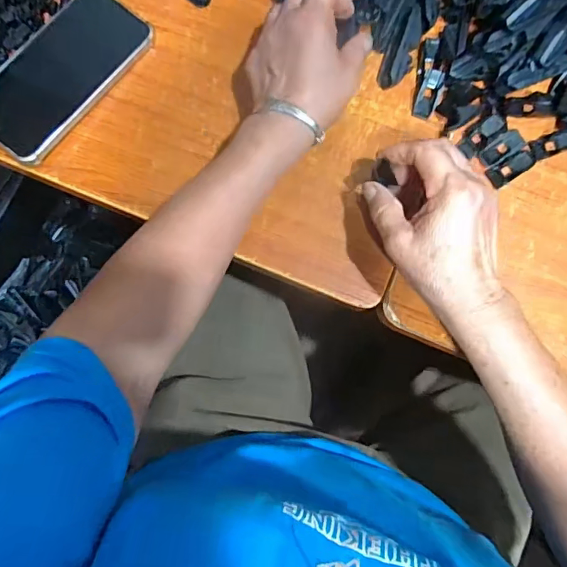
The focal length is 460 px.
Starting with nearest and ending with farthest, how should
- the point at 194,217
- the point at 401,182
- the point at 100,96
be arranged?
the point at 194,217 → the point at 401,182 → the point at 100,96

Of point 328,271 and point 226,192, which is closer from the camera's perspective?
point 226,192

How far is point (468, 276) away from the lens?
12.43 inches

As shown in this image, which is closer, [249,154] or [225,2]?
[249,154]

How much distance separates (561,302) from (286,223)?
0.776 feet

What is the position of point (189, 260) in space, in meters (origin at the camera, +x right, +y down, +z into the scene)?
(-0.063, -0.015, 0.308)

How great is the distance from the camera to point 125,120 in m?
0.41

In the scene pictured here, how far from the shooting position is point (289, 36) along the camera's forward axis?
346 millimetres

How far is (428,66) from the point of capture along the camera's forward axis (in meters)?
0.42

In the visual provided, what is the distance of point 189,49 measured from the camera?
1.397ft

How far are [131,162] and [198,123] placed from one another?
0.228 ft

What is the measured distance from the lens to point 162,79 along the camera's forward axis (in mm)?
421

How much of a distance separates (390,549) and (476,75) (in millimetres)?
374

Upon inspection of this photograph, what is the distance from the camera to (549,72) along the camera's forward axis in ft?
1.30

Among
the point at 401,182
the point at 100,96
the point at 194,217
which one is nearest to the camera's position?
the point at 194,217

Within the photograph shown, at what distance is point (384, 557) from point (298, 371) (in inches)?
12.08

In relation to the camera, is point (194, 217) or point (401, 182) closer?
point (194, 217)

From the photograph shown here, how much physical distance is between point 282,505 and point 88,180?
30.8 centimetres

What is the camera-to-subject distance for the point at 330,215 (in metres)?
0.40

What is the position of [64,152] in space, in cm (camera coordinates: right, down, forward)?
(-19.6, -11.7, 40.5)

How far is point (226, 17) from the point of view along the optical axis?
0.43 meters

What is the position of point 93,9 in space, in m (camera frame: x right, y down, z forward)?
(-0.176, -0.253, 0.419)

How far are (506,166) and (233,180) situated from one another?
24.3 cm
